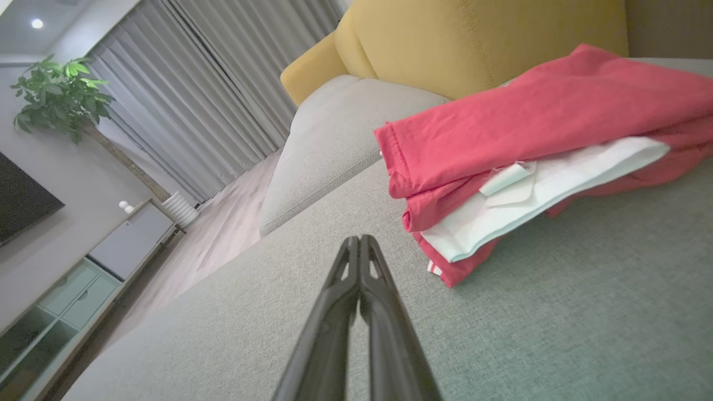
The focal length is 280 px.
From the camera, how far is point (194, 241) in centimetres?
243.6

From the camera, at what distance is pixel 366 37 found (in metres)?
1.203

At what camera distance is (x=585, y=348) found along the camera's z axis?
12.3 centimetres

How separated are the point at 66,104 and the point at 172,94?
1.059 m

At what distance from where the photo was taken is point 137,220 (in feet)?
8.036

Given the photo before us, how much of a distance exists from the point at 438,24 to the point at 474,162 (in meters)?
0.499

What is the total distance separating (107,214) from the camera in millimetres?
2574

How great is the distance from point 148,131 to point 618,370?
444.0 cm

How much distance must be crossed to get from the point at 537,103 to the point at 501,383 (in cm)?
17.7

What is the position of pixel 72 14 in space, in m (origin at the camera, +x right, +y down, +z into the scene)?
(-2.994, -2.188, 2.644)

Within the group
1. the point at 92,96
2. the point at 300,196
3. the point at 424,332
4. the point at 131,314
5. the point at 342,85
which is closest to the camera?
the point at 424,332

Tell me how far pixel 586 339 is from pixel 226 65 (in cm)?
393.2

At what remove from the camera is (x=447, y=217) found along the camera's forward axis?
186 millimetres

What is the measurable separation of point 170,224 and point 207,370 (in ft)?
10.138

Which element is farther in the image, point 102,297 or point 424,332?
point 102,297

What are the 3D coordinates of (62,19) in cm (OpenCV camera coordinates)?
(-305.3, -211.3, 259.8)

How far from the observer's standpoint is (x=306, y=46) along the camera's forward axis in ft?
10.357

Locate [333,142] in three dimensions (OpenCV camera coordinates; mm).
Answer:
(-60, -206, 703)

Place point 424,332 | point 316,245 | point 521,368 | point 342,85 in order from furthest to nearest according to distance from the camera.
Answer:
point 342,85 → point 316,245 → point 424,332 → point 521,368

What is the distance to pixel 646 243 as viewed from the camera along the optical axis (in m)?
0.139

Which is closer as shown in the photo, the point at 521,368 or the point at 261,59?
the point at 521,368

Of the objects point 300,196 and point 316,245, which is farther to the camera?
point 300,196

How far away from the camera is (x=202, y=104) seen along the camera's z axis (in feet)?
10.925
